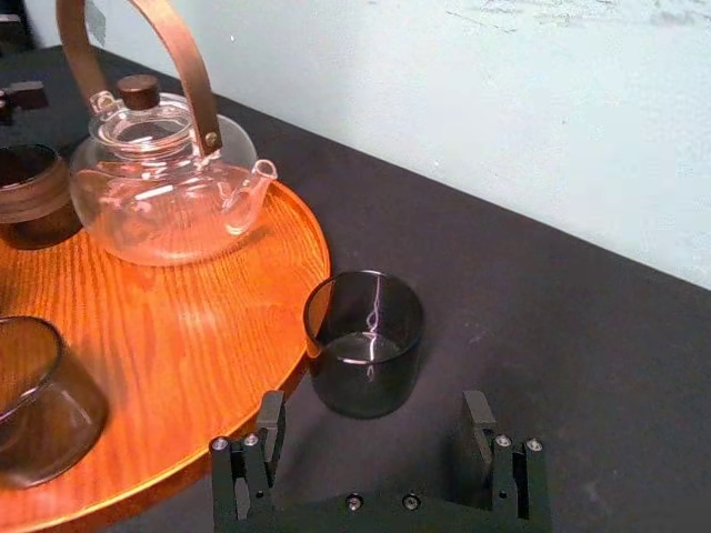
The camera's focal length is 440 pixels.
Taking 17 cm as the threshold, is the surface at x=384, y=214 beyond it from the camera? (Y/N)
Y
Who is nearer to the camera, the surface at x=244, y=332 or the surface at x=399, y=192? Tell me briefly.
The surface at x=244, y=332 is in front.
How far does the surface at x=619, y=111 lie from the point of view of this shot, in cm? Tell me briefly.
Estimated at 30.7 cm.
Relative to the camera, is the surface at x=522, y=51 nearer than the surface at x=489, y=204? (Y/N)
Y
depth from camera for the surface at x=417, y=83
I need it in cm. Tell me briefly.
About 39.6 cm from the camera.
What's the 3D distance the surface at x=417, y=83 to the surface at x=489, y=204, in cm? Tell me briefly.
12.9 cm or so.
